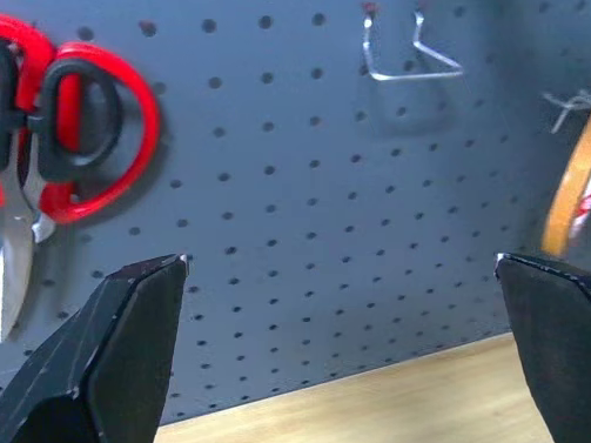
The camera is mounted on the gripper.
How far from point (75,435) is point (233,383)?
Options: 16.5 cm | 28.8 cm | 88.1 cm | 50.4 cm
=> 28.8 cm
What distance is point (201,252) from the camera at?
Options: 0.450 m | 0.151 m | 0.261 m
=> 0.261 m
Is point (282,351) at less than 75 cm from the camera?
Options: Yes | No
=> Yes
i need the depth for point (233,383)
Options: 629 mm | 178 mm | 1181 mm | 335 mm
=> 335 mm
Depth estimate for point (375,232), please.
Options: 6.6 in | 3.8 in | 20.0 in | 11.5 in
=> 11.5 in
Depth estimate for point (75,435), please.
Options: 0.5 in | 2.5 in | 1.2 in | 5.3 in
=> 2.5 in
